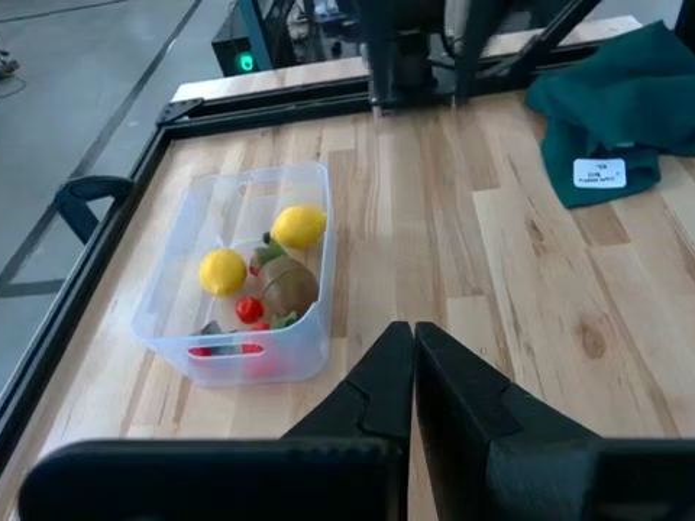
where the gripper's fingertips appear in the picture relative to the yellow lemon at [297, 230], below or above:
Below
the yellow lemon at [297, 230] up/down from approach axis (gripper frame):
Down 65 mm
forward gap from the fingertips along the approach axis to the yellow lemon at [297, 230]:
331 mm
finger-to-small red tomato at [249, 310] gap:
318 mm
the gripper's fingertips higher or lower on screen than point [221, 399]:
Higher
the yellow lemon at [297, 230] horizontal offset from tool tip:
Left 87 mm
